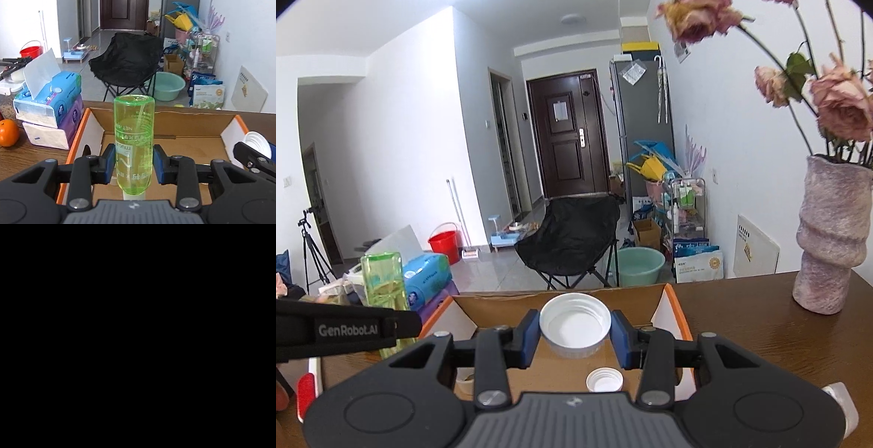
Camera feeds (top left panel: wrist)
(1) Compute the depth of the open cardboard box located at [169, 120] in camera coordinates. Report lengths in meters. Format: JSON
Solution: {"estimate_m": 0.395}
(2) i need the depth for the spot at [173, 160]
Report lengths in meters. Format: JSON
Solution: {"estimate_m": 0.108}
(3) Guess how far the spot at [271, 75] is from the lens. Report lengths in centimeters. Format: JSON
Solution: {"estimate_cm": 91.6}
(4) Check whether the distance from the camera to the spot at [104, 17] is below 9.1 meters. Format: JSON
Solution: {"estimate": true}
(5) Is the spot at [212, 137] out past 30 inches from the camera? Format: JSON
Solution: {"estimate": false}
